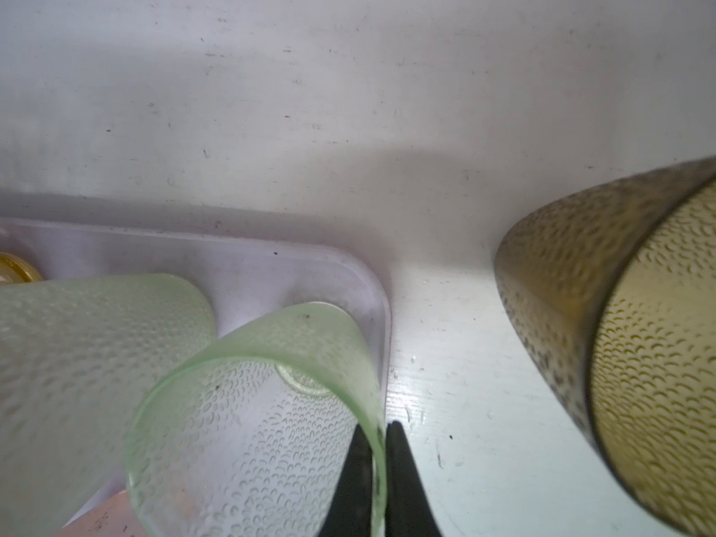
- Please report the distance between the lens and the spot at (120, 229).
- Approximately 15.0 centimetres.
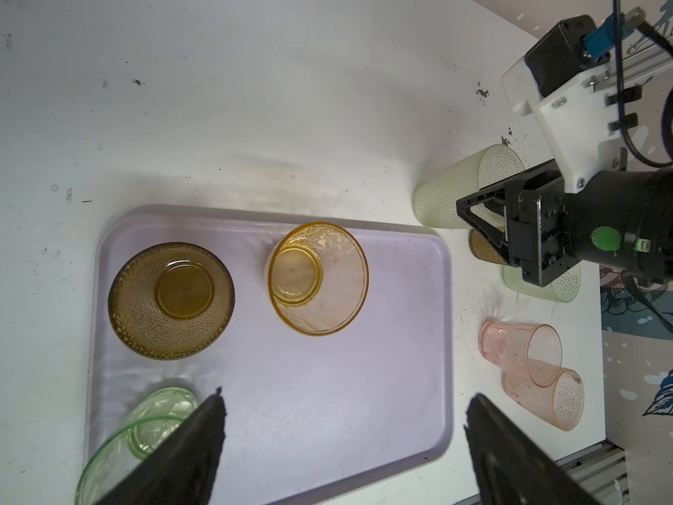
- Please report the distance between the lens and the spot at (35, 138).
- Approximately 23.2 centimetres.
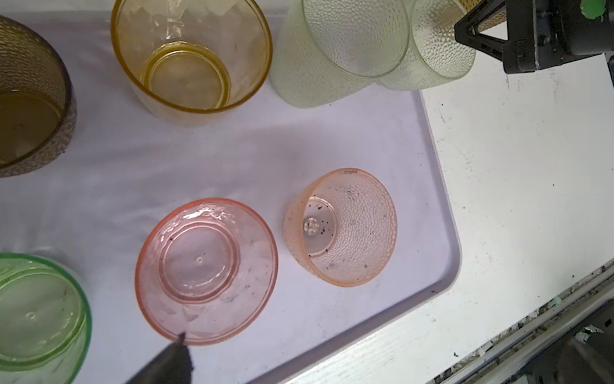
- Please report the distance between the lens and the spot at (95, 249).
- Approximately 28.2 centimetres.
